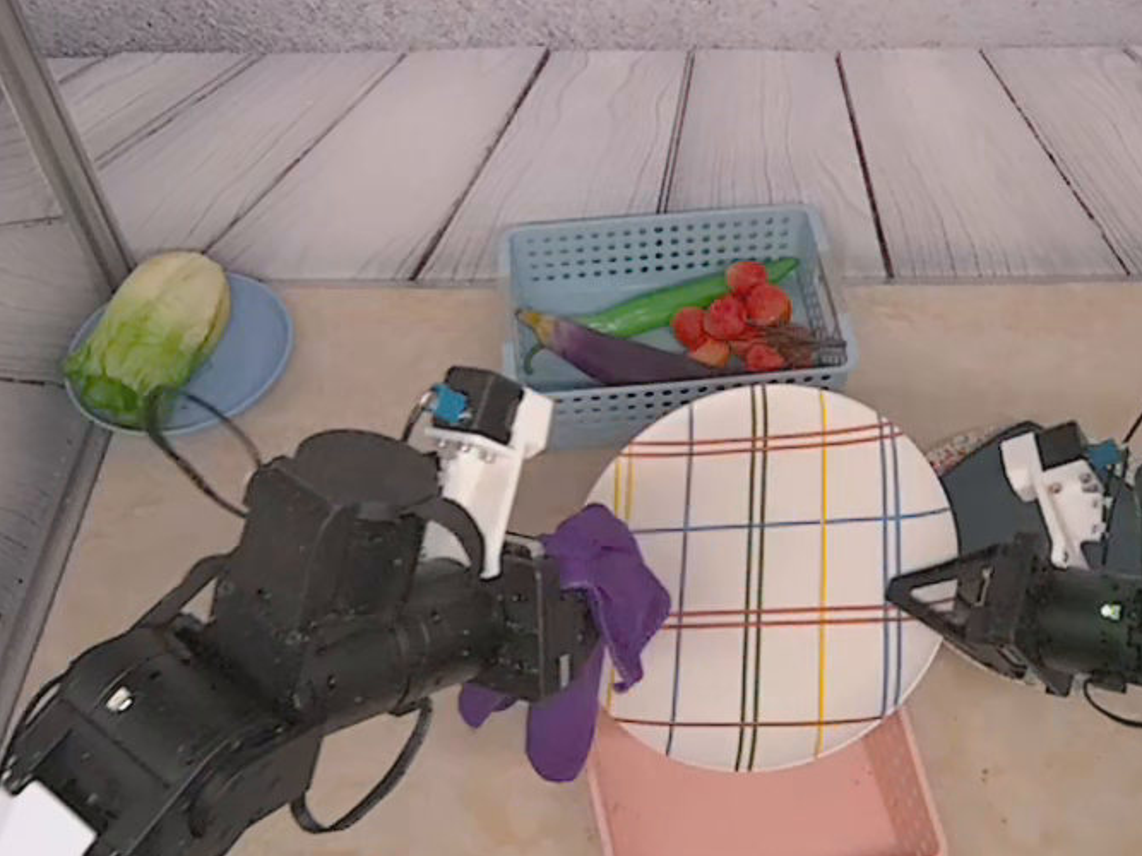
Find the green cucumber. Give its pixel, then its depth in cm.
(637, 317), 118.4 cm
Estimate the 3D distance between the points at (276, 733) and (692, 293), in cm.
78.2
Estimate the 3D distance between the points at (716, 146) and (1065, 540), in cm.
55.4
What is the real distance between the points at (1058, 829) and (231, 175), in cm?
88.2
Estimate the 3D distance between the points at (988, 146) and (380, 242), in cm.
57.4
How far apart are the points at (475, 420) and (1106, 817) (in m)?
0.589
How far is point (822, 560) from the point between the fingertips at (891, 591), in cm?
4.7
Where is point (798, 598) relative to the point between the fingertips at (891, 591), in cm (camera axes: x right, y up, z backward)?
-5.4, -0.7, -1.7
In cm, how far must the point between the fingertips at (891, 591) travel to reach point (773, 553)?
8.0
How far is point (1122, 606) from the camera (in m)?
0.671
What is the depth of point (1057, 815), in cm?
90.7
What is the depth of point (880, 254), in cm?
125.2
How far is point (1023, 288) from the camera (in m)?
1.249
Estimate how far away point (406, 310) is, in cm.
124.7
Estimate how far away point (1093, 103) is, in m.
1.124
